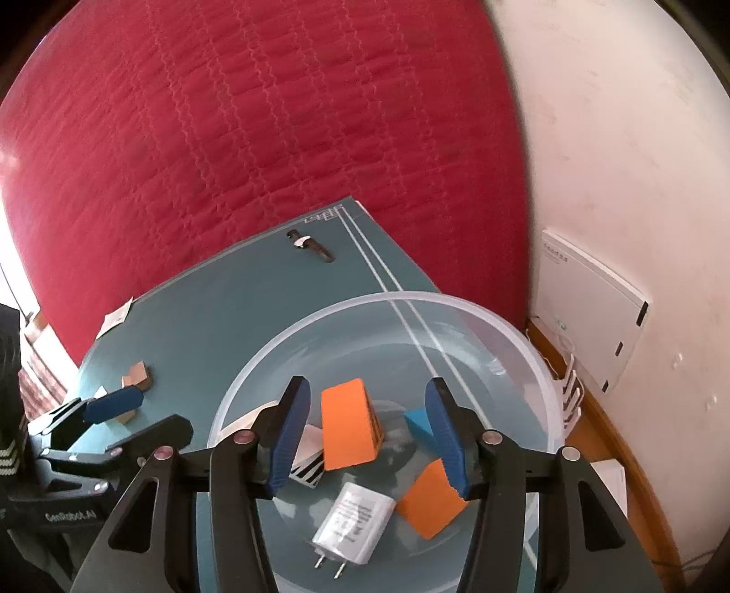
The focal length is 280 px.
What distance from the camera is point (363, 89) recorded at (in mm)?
468

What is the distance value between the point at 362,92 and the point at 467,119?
0.850 ft

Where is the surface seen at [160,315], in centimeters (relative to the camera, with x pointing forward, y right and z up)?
(44.3, -39.7, -1.0)

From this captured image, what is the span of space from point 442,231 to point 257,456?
698mm

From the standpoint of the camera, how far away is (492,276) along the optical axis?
2.601 ft

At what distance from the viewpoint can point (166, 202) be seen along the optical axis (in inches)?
20.08

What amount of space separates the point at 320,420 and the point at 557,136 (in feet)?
2.503

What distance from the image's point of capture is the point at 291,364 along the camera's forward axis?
0.751 ft

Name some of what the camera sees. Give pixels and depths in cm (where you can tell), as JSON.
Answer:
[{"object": "blue block", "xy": [418, 422], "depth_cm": 14.8}, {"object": "white box", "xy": [593, 306], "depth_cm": 55.8}, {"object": "white charger", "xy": [356, 522], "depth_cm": 11.5}, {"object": "wristwatch", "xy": [310, 247], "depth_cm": 42.2}, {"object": "clear plastic bowl", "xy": [365, 306]}]

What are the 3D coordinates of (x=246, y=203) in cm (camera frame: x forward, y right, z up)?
(56.4, -26.6, 24.1)

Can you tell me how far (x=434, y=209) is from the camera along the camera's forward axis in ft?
2.120

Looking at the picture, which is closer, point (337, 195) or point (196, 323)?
point (196, 323)

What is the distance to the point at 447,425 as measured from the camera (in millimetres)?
85

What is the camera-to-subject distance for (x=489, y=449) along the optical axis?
0.069m

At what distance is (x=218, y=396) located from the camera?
0.243 meters

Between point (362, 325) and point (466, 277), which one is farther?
point (466, 277)

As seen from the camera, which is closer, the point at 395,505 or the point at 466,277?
the point at 395,505

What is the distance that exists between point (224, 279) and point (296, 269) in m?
0.162
